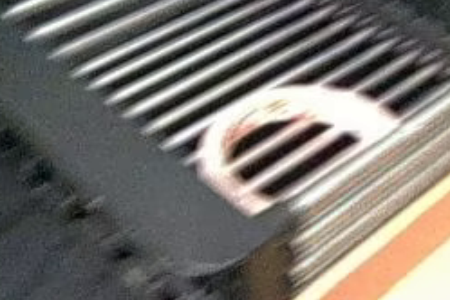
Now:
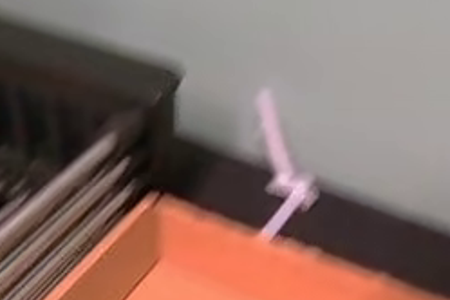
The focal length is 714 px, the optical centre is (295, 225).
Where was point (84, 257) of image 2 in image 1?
out of view
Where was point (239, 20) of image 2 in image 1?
out of view
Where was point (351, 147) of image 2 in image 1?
out of view
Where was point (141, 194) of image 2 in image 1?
out of view
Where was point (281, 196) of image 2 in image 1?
out of view
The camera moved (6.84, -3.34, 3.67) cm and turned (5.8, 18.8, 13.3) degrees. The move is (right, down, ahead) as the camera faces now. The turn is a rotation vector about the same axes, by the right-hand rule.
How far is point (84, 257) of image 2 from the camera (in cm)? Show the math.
In image 1: out of view, so can't triangulate
Estimated depth ≈ 30.0 cm
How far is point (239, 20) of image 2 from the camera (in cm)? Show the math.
In image 1: out of view, so can't triangulate
Estimated depth ≈ 38.5 cm
